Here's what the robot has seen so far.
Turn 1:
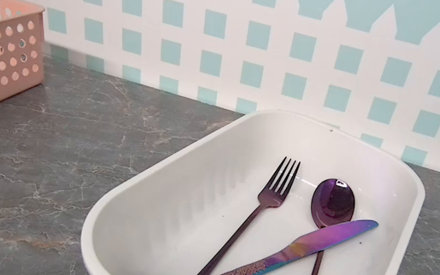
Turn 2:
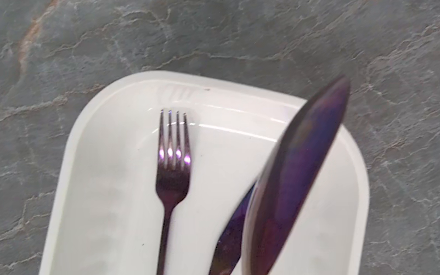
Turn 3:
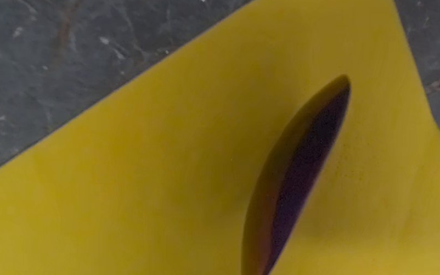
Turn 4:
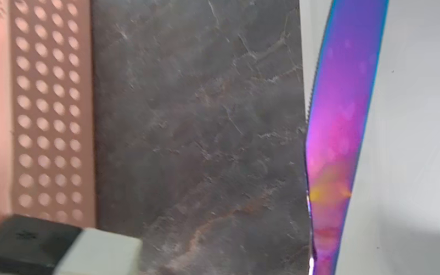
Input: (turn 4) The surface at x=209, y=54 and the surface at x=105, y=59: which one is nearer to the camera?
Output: surface at x=209, y=54
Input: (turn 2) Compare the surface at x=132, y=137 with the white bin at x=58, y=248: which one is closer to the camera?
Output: white bin at x=58, y=248
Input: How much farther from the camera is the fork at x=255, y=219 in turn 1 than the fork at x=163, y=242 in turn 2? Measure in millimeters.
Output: 65
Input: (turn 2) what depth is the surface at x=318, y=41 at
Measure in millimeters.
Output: 266
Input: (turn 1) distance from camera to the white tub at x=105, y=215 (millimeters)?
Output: 220
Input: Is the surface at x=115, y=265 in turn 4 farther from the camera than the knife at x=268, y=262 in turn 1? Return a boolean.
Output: False
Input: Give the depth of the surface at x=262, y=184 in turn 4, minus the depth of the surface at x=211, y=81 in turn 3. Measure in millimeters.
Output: 164
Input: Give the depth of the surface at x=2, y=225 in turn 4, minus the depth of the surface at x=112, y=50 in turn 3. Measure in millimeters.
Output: 21
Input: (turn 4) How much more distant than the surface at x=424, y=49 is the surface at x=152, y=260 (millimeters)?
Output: 117
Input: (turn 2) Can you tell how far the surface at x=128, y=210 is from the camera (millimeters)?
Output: 262
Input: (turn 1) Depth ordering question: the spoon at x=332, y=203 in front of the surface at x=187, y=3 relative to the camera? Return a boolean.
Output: True
